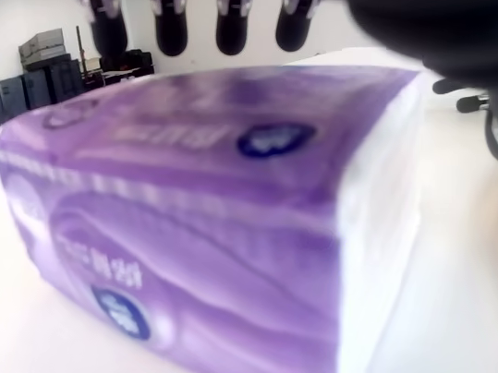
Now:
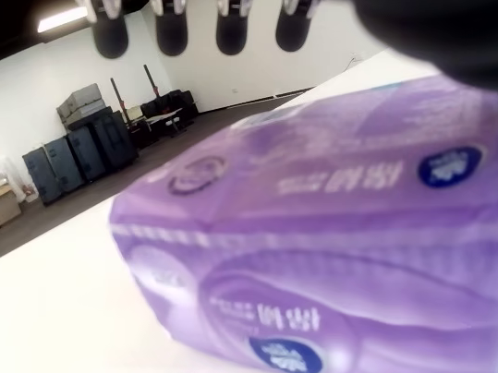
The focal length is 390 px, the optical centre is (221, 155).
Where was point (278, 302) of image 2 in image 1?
[105, 249]
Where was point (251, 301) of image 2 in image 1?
[86, 243]
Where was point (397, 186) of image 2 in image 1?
[213, 149]
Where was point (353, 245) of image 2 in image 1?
[160, 200]
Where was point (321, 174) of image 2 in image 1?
[154, 127]
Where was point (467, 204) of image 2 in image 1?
[278, 181]
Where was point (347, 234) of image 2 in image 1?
[156, 188]
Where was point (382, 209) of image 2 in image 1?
[190, 168]
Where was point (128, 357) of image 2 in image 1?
[3, 289]
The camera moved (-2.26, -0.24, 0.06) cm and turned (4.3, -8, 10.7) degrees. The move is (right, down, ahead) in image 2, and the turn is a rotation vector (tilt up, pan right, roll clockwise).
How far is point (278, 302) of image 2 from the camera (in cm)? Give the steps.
Match in image 1: (105, 249)
Lens distortion: too large to triangulate
Depth by eye ≈ 8.3 cm
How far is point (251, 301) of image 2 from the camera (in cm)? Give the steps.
Match in image 1: (86, 243)
Lens distortion: too large to triangulate
Depth by eye ≈ 8.9 cm
